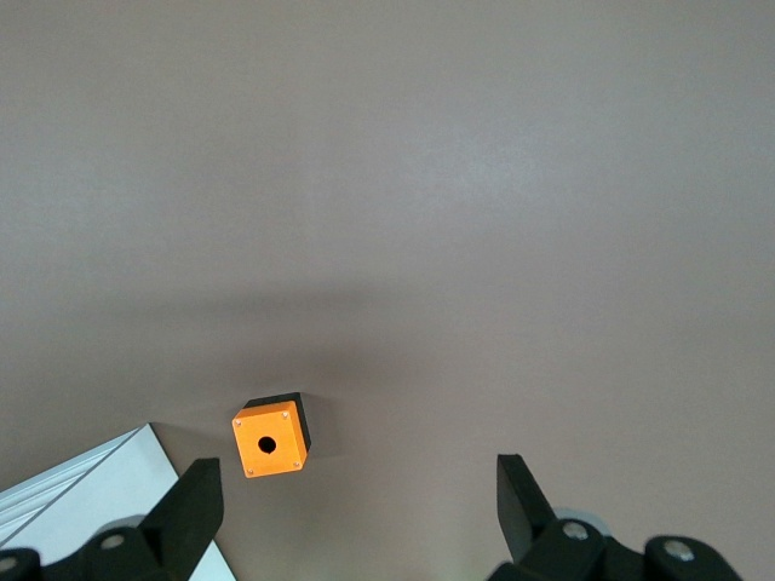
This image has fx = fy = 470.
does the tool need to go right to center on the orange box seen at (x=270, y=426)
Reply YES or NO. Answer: NO.
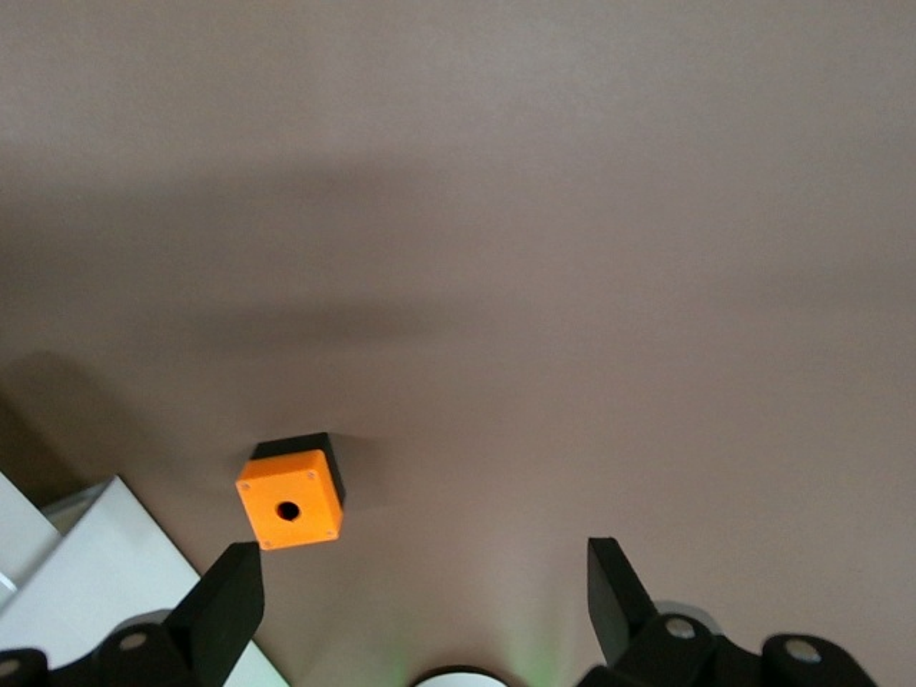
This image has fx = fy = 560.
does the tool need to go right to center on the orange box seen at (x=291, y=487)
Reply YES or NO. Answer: NO.
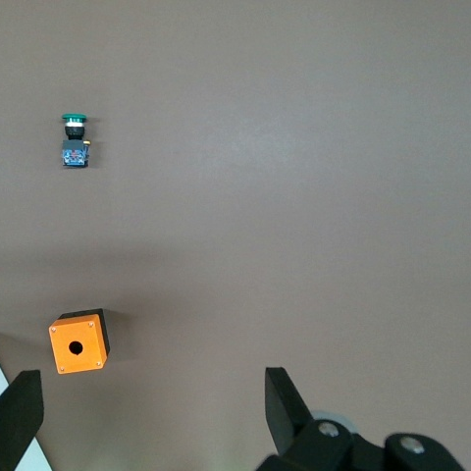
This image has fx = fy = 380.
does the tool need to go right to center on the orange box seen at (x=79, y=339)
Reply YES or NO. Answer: NO.
